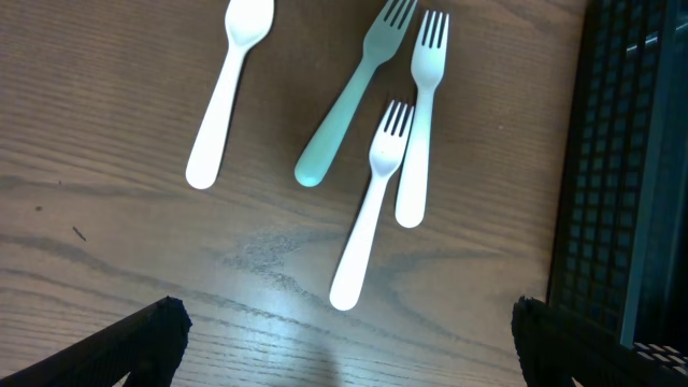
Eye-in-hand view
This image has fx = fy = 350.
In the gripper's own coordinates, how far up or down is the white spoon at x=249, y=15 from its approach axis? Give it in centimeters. up 7.8 cm
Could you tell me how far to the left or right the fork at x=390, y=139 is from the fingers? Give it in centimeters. right 3.4 cm
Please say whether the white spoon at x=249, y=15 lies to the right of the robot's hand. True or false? false
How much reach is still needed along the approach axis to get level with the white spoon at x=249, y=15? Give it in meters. 0.215 m
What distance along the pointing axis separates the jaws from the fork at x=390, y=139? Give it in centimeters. 18.5 cm
